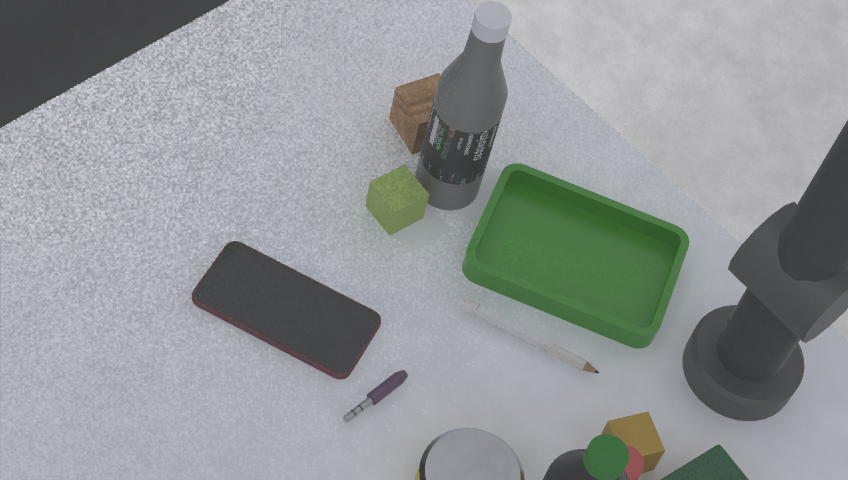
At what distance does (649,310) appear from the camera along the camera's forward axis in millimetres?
1445

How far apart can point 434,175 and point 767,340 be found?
324 mm

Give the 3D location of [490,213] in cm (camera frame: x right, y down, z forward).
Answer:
(5.9, -2.4, 145.3)

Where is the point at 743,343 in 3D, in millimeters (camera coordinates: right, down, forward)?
(264, 85, 1347)

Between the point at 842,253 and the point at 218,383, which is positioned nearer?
the point at 842,253

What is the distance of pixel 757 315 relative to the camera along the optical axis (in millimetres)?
1315

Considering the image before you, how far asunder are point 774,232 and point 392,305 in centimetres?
33.7

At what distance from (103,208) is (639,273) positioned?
1.568 ft

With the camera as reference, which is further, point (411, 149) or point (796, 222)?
point (411, 149)

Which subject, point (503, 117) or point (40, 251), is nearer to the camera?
point (40, 251)

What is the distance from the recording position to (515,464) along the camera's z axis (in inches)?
51.33

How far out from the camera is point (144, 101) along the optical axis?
4.898 ft

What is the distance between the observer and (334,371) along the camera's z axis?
1357 millimetres

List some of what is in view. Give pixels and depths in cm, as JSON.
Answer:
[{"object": "plug", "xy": [378, 393], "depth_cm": 134.8}, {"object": "tray", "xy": [576, 255], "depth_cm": 146.6}]

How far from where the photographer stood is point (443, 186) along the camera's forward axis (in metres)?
1.448

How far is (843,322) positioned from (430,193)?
1297 millimetres

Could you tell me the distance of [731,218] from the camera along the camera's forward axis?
2.653m

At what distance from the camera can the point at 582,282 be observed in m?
1.451
